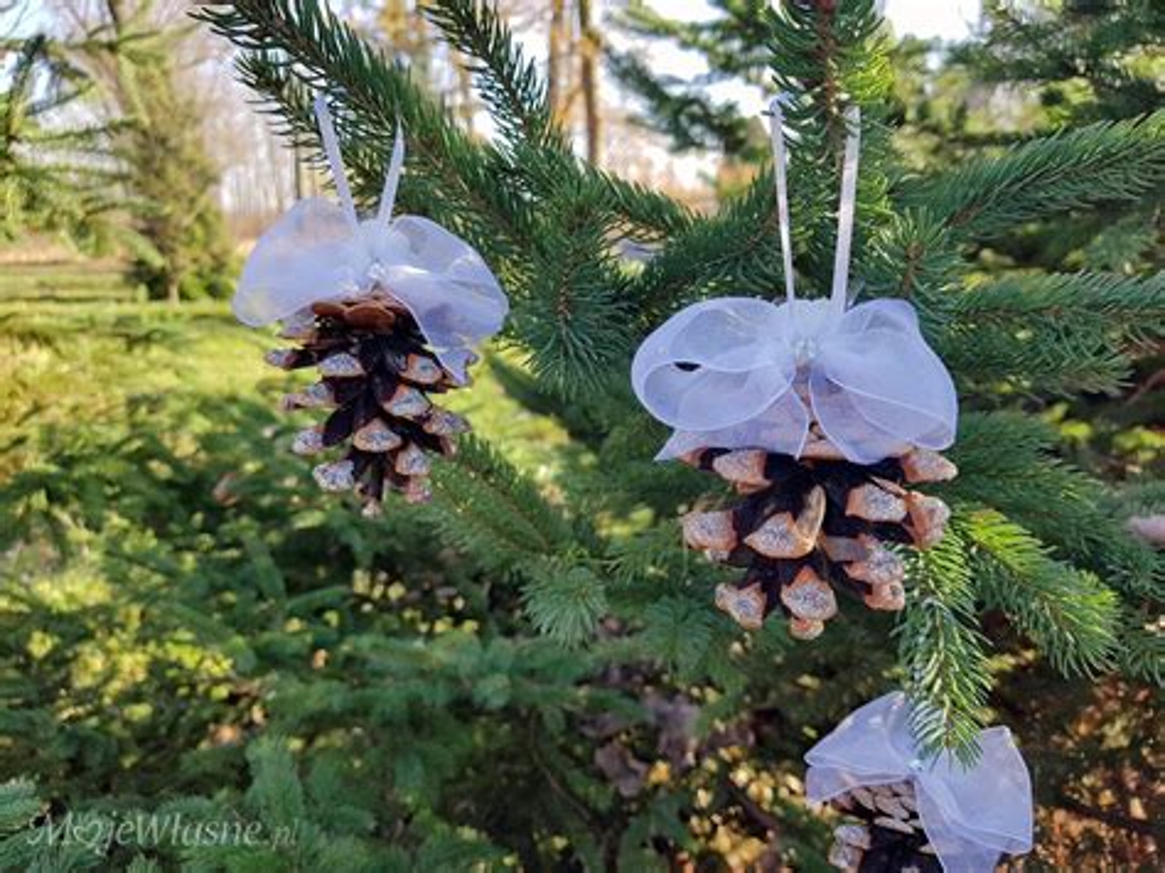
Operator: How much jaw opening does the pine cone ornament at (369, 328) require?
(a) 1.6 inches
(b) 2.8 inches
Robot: b
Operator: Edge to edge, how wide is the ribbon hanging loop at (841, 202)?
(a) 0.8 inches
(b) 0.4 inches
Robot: a
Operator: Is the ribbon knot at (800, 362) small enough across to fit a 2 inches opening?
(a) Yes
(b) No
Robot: b
